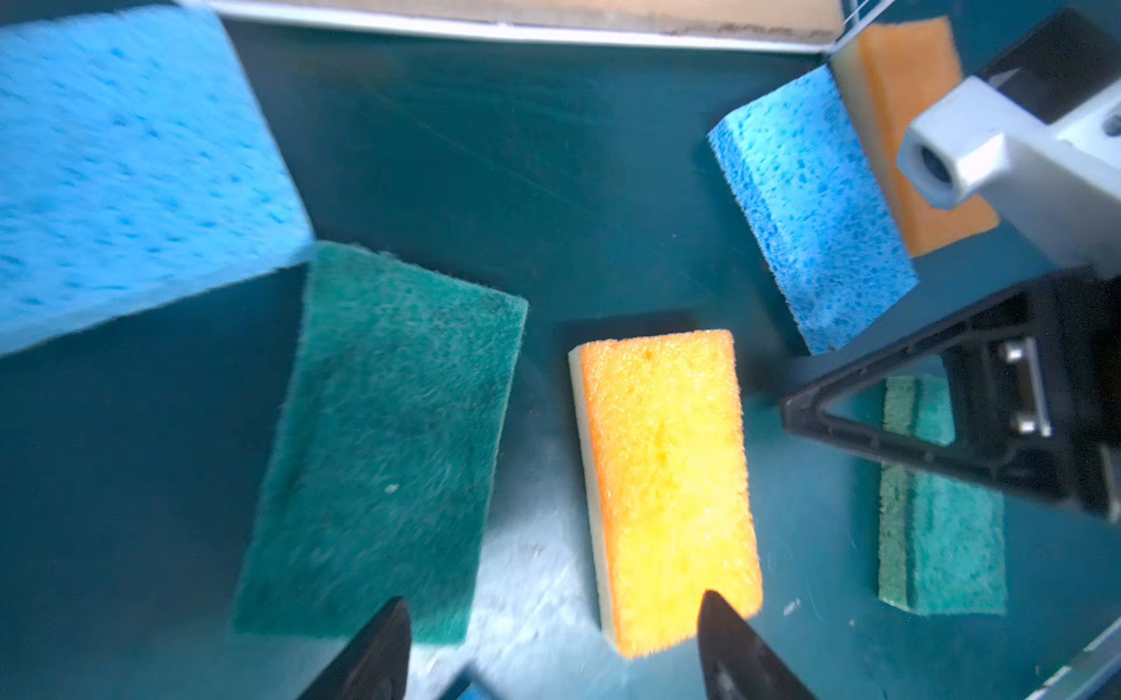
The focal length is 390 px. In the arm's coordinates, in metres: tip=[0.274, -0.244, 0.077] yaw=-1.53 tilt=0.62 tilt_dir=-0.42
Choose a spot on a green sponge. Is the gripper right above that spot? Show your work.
Green sponge: pixel (375, 489)
Going straight down, the gripper lands at: (506, 519)
Offset right in the image ≈ -0.045 m
Offset up in the image ≈ 0.018 m
Image right, in the arm's axes = (cos(yaw), sin(yaw)) = (cos(-1.53), sin(-1.53)) = (0.041, -0.999)
Image up, in the arm's axes = (-sin(yaw), cos(yaw)) = (0.999, 0.041)
Move = offset right × image right + offset up × image up = -0.045 × (0.041, -0.999) + 0.018 × (0.999, 0.041) = (0.016, 0.046) m
Goal = tip + move = (0.274, -0.244) + (0.016, 0.046) = (0.290, -0.198) m
Distance to move = √(0.016² + 0.046²) = 0.049 m
Lined up (within 0.02 m)? 0.049 ≥ 0.02, so no
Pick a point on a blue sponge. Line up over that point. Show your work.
Blue sponge: pixel (791, 158)
Going straight down, the gripper lands at: (506, 519)
Offset right in the image ≈ 0.137 m
Offset up in the image ≈ 0.155 m
Image right, in the arm's axes = (cos(yaw), sin(yaw)) = (cos(-1.53), sin(-1.53)) = (0.041, -0.999)
Image up, in the arm's axes = (-sin(yaw), cos(yaw)) = (0.999, 0.041)
Move = offset right × image right + offset up × image up = 0.137 × (0.041, -0.999) + 0.155 × (0.999, 0.041) = (0.160, -0.131) m
Goal = tip + move = (0.274, -0.244) + (0.160, -0.131) = (0.434, -0.375) m
Distance to move = √(0.160² + (-0.131)²) = 0.207 m
Already lined up (within 0.02 m)? 0.207 ≥ 0.02, so no
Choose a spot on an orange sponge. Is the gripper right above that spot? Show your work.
Orange sponge: pixel (655, 389)
Going straight down, the gripper lands at: (506, 519)
Offset right in the image ≈ 0.055 m
Offset up in the image ≈ 0.048 m
Image right, in the arm's axes = (cos(yaw), sin(yaw)) = (cos(-1.53), sin(-1.53)) = (0.041, -0.999)
Image up, in the arm's axes = (-sin(yaw), cos(yaw)) = (0.999, 0.041)
Move = offset right × image right + offset up × image up = 0.055 × (0.041, -0.999) + 0.048 × (0.999, 0.041) = (0.050, -0.053) m
Goal = tip + move = (0.274, -0.244) + (0.050, -0.053) = (0.324, -0.297) m
Distance to move = √(0.050² + (-0.053)²) = 0.073 m
Lined up (within 0.02 m)? 0.073 ≥ 0.02, so no
